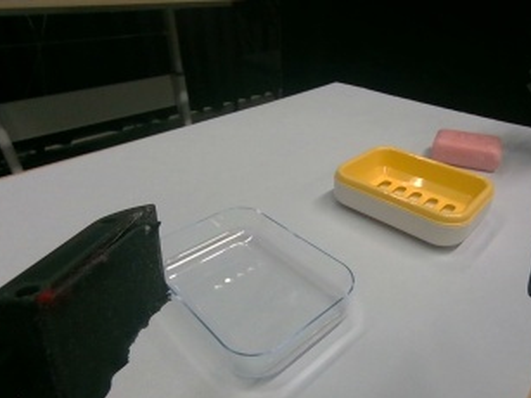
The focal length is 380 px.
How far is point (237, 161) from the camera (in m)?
0.46
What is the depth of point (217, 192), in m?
0.39
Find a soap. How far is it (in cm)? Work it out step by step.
Position in the image: (467, 149)
Edges: (433, 143), (501, 156)
Size in the image = sqrt((501 - 433)**2 + (156 - 143)**2) = 69 px
Real size ~ 7.6 cm
Depth = focal length * real size / size in the image = 380 * 7.6 / 69 = 41.9 cm
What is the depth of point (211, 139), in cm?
51.3
